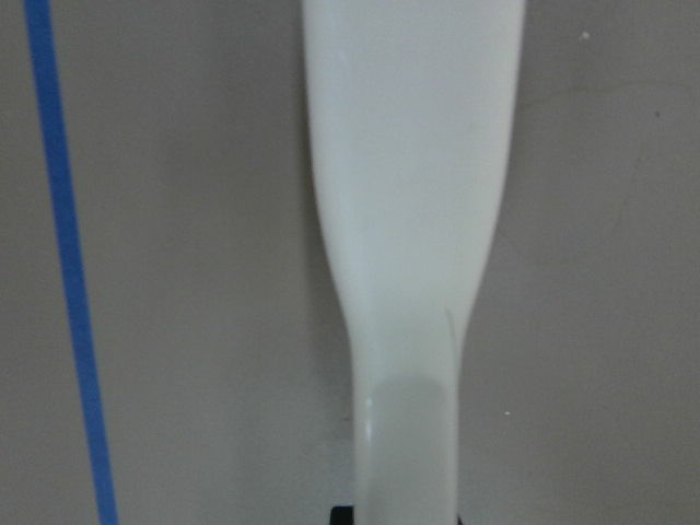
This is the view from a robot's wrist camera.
| shallower of the spot at (574, 109) and the spot at (498, 363) | the spot at (574, 109) |
| the spot at (666, 255) distance from lens | 22.2 centimeters |
| the spot at (555, 428) z distance from camera | 25.0 centimeters |
| the spot at (152, 219) / the spot at (498, 363) distance | 17.2 centimeters |
| the spot at (198, 214) z distance from camera | 22.2 centimeters |
| the spot at (198, 214) to the spot at (143, 265) straight line | 3.6 centimeters |
| the spot at (143, 265) distance from viewpoint | 23.0 centimeters |
| lens-to-spot at (152, 219) distance | 22.3 centimeters |
